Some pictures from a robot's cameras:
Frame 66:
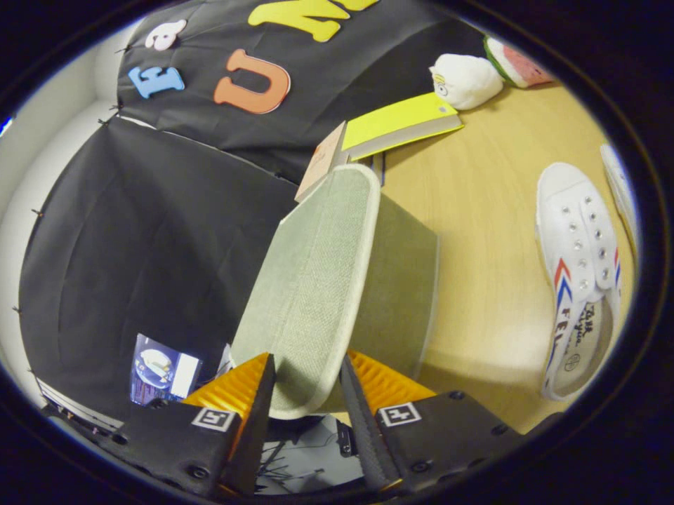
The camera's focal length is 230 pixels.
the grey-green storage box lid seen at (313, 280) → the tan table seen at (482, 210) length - 25 cm
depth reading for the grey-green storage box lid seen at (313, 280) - 16 cm
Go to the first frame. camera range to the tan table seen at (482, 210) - 26 cm
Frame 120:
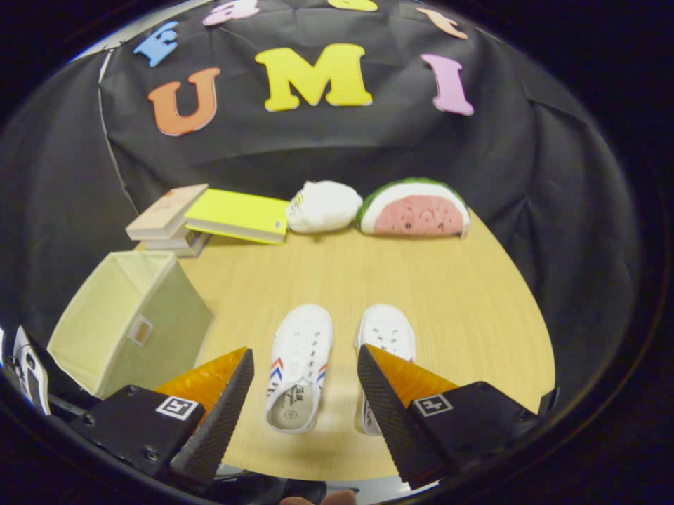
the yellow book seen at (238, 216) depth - 51 cm
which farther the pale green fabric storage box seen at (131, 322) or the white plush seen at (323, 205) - the white plush
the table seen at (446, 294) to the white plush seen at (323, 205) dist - 35 cm
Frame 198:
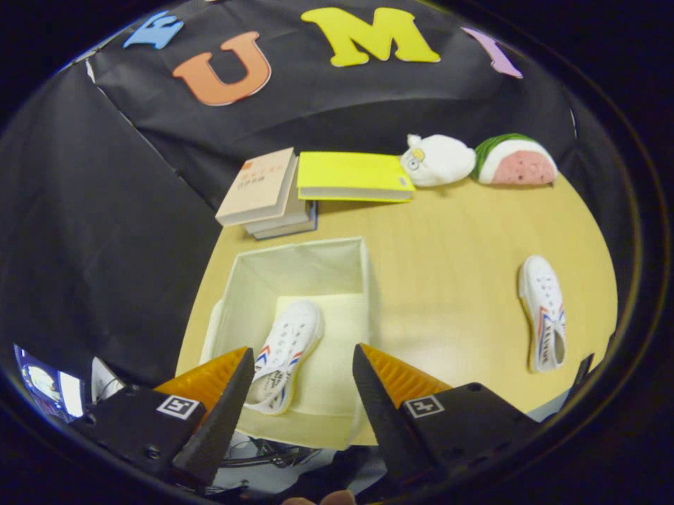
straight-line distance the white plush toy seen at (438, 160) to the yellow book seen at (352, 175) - 21 cm
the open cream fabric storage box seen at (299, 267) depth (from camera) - 33 cm
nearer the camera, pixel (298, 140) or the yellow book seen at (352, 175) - the yellow book seen at (352, 175)
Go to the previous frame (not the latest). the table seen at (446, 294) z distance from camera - 39 cm
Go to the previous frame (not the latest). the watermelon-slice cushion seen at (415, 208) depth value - 49 cm
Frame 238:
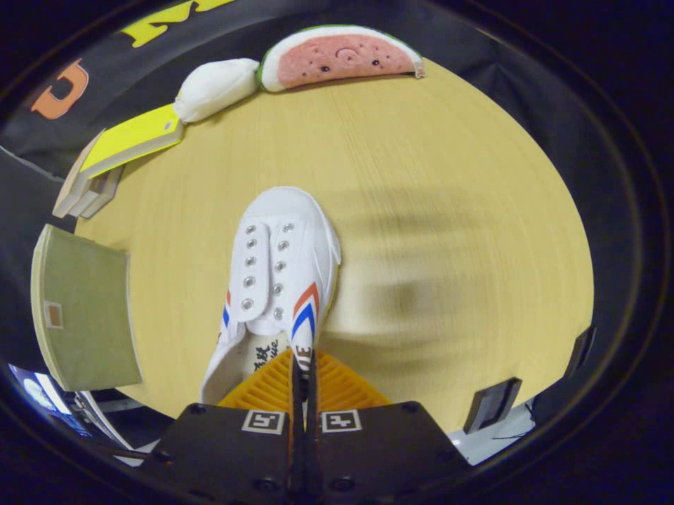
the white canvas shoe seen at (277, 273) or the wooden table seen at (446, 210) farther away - the wooden table
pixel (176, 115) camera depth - 29 cm
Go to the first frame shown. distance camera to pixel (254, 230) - 94 cm
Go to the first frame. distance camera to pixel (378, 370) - 10 cm
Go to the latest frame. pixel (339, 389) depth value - 9 cm
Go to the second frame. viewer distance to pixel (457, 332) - 31 cm
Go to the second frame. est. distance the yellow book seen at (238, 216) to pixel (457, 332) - 55 cm
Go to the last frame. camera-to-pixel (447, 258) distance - 19 cm
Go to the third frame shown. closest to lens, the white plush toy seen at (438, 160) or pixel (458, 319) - pixel (458, 319)
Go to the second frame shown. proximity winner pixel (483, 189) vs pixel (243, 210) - pixel (243, 210)
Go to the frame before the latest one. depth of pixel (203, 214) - 87 cm
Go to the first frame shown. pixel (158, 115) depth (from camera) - 67 cm
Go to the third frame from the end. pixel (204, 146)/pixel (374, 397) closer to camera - pixel (374, 397)
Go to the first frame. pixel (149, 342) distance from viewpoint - 58 cm
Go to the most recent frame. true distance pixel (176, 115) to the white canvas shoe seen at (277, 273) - 47 cm
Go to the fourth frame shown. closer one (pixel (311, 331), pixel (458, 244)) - pixel (311, 331)
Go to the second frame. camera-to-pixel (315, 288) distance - 41 cm
